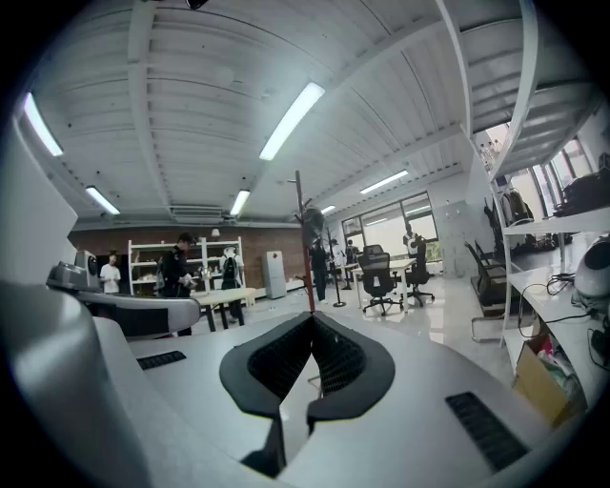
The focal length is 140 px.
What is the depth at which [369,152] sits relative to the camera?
2.268m

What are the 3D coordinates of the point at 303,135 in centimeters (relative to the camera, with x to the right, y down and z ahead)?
(-10.9, -156.0, 178.6)

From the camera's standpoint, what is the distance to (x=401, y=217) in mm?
3919

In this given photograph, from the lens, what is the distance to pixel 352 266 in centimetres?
400.7

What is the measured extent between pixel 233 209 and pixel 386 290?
131.97 inches

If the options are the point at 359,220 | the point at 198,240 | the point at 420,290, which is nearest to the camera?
the point at 420,290

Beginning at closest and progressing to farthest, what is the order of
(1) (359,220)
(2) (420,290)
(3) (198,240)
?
(2) (420,290) → (3) (198,240) → (1) (359,220)

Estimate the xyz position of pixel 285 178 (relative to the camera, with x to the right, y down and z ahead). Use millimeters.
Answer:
(-540, -1374, 2846)

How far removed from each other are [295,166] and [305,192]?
113.8cm

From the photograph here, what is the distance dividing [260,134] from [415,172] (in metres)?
3.520

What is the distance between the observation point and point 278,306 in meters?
3.377

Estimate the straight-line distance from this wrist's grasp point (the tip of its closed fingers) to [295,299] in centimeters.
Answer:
400.1

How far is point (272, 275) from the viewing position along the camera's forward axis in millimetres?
4196

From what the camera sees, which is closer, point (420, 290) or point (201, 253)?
point (420, 290)

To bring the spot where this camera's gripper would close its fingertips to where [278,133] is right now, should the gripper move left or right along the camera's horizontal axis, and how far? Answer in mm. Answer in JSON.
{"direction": "left", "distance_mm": 340}

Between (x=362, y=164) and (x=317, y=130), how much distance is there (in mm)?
1317

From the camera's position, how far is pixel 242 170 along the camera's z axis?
2.252 metres

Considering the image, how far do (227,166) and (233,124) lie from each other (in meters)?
0.860

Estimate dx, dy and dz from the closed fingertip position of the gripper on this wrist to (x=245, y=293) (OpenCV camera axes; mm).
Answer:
(-828, 574, 1575)

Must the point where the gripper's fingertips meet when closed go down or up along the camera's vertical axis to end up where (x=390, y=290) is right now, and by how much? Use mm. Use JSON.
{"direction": "down", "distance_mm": 634}

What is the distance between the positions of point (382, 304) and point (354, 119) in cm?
276.8

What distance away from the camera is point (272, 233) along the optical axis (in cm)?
477.1

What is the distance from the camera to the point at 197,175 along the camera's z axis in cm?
205.7

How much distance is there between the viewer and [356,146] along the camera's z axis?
6.843 feet

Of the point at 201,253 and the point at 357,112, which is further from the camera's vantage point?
the point at 201,253

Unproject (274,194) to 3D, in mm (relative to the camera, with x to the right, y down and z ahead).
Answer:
(-912, -1238, 3462)

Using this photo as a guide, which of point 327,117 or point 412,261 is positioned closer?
point 327,117
